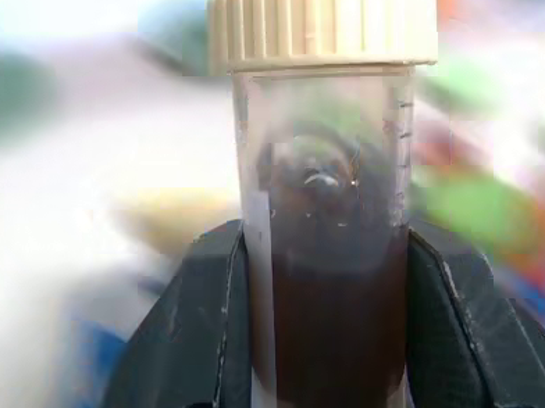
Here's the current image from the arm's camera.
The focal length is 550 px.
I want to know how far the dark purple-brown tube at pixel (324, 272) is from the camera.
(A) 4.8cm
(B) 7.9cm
B

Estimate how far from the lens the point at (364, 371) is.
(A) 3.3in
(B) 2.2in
A

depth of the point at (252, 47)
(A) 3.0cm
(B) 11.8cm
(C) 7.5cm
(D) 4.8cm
C

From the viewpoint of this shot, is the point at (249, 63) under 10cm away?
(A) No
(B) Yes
B

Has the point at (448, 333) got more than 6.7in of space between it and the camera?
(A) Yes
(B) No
B

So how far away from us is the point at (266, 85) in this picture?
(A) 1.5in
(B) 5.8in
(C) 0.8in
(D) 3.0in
D

